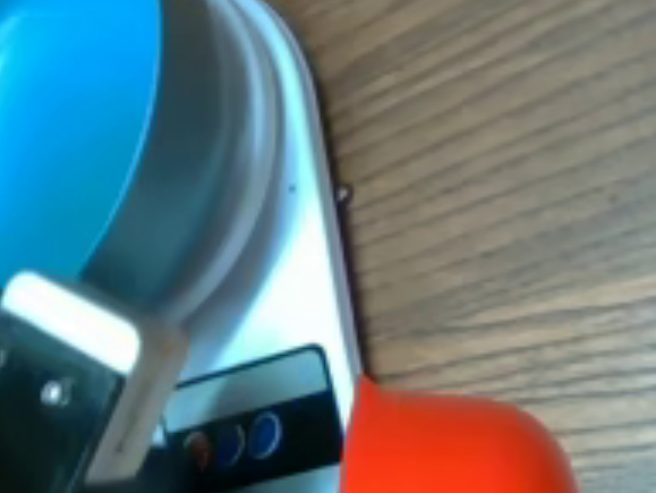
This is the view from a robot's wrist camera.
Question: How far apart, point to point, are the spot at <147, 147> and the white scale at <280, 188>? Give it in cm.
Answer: I'd say 7.8 cm.

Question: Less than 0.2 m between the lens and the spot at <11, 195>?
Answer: No

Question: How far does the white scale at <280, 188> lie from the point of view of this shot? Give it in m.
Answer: It's 0.370 m away.

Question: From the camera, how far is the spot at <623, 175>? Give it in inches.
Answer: It's 13.3 in away.

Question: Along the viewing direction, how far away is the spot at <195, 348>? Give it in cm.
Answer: That's 37.4 cm.

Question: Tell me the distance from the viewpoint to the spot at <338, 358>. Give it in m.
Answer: Close to 0.349 m.

